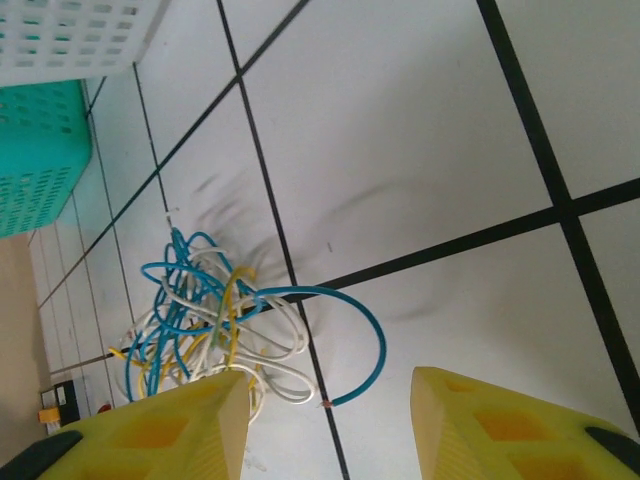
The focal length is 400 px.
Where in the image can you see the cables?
[205,310]

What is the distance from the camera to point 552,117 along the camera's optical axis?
0.293 feet

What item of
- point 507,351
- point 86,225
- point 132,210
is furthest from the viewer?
point 86,225

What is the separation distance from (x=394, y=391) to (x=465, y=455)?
0.070m

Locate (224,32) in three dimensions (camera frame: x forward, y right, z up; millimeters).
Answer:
(178, -43, 96)

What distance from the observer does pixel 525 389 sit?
99mm

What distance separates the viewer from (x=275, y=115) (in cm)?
15.9

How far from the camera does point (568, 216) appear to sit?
0.089m

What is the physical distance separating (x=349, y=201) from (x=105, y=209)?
265mm

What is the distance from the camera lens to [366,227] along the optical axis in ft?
0.430

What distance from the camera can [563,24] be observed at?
0.282ft

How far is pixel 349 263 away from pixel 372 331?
2.4 centimetres

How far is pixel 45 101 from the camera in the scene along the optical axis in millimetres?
304

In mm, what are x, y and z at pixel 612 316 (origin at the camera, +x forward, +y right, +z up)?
(85, 64, -16)

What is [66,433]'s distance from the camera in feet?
0.209

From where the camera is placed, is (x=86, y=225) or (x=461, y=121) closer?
(x=461, y=121)

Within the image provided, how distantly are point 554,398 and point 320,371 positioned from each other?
0.273 feet

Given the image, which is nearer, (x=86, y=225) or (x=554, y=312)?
(x=554, y=312)
